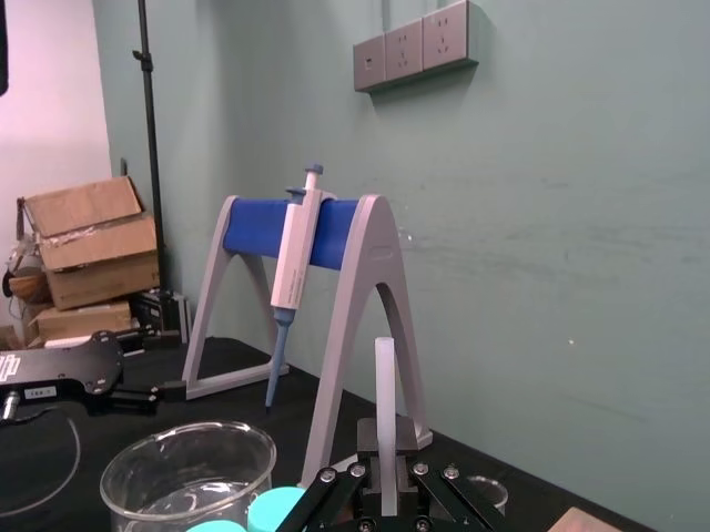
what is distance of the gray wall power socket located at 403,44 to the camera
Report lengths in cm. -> 76 cm
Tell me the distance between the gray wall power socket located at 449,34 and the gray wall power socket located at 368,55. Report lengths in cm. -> 18 cm
